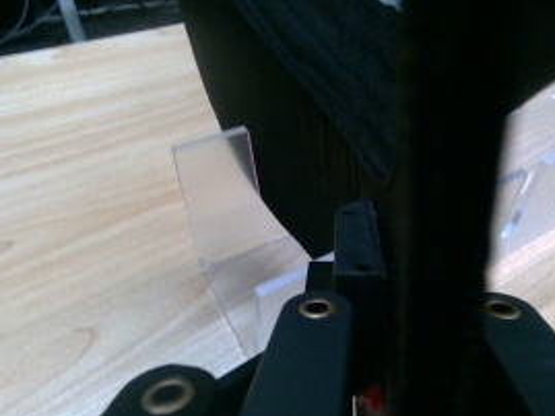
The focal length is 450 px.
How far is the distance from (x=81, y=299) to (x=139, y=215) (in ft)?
0.160

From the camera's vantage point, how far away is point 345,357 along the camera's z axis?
0.060 metres

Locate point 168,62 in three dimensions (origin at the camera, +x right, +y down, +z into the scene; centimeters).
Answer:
(-7.5, -10.3, 32.9)

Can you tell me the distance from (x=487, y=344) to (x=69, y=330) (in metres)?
0.167

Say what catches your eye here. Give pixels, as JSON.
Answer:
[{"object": "clear acrylic rack", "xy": [221, 196]}, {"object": "black fabric", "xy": [314, 73]}]

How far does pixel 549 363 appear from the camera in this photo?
0.181 ft

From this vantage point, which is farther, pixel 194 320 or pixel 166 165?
pixel 166 165

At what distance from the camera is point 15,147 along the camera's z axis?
0.860ft

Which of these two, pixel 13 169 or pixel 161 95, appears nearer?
pixel 13 169

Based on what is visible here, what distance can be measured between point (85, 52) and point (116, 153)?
0.400 feet

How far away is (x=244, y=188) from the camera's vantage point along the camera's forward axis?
0.586 ft

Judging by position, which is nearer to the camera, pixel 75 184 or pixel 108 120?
pixel 75 184

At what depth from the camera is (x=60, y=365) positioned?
17.4 cm

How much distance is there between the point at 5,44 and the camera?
167.8cm

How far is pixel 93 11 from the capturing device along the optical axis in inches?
75.38

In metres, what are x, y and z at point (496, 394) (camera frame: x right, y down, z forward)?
(0.030, 0.026, 0.057)

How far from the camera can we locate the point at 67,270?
204 millimetres

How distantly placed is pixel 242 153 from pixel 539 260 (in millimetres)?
151
